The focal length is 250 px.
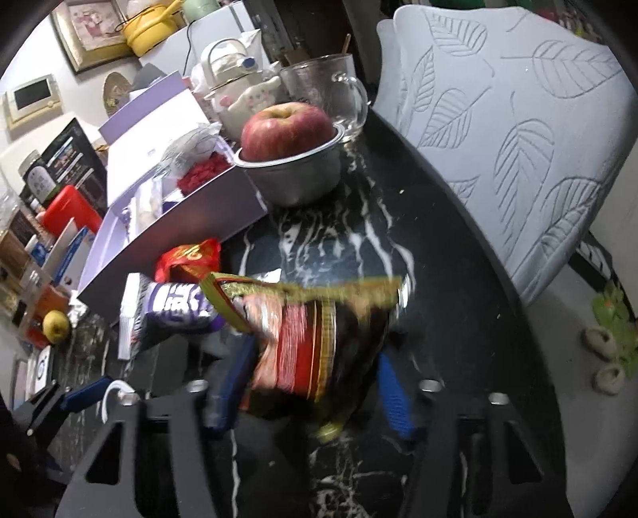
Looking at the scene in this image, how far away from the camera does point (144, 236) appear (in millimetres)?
174

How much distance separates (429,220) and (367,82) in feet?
12.894

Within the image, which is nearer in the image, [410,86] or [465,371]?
[465,371]

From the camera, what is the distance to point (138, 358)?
168 millimetres

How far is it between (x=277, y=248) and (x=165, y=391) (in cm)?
14.3

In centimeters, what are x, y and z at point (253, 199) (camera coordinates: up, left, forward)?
(6.5, 5.4, 20.7)

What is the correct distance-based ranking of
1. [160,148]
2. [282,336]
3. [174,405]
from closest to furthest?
[174,405]
[282,336]
[160,148]

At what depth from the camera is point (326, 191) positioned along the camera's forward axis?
0.655 feet

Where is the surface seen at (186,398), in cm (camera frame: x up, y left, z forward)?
(-4.3, 4.3, 6.7)

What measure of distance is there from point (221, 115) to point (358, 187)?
275mm

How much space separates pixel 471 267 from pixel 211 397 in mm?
156

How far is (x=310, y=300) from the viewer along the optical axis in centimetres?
9.3

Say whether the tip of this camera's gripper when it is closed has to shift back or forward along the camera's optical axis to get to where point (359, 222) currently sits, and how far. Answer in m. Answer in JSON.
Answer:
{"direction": "forward", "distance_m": 0.054}

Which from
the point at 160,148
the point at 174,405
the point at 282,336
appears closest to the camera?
the point at 174,405

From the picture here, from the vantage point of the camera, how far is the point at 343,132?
175 mm

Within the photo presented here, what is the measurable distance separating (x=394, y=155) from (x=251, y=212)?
0.156 metres

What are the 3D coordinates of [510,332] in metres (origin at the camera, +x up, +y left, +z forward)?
(-0.034, -0.111, 0.103)

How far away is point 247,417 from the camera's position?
120 mm

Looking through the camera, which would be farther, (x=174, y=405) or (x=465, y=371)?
(x=465, y=371)

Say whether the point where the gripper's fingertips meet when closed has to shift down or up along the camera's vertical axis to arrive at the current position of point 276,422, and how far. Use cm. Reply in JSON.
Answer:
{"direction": "down", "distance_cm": 4.6}

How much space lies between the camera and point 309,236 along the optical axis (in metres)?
0.189

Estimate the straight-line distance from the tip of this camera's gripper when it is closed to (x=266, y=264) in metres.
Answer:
0.079

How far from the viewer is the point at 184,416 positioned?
0.059 metres

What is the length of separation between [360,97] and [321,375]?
249 mm

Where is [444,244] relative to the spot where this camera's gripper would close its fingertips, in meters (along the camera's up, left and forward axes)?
(0.055, -0.088, 0.021)

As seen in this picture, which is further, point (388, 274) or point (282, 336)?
point (388, 274)

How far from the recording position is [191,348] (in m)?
0.159
